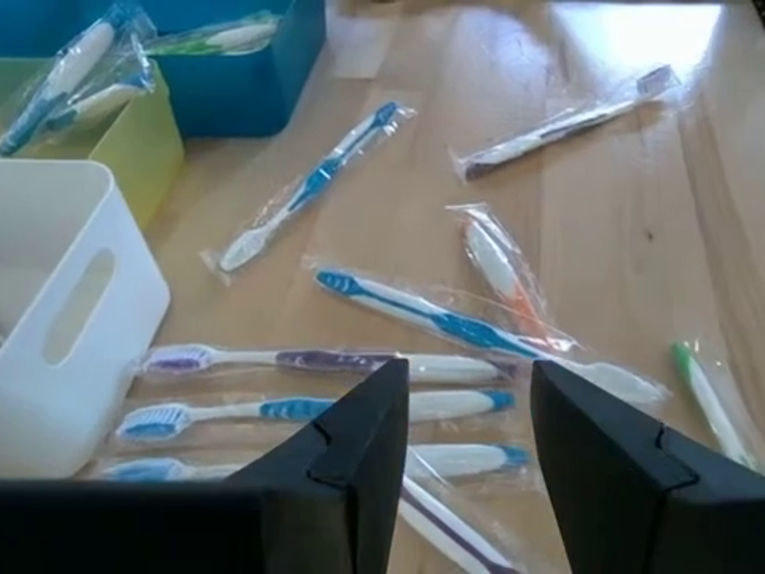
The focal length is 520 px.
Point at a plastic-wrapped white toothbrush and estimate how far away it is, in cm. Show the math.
Location: (180, 359)
Endpoints: (144, 359), (515, 369)
Size in pixels = √((515 − 144)² + (369 − 359)²) = 371 px
Physical size ≈ 18.6 cm
Distance from the camera = focal length × physical size ÷ size in pixels = 520 × 18.6 ÷ 371 = 26.1 cm
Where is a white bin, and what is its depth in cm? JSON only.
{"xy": [24, 239], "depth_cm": 28.5}
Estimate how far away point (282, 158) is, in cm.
37.2
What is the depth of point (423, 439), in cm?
23.5
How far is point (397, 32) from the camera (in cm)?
47.8
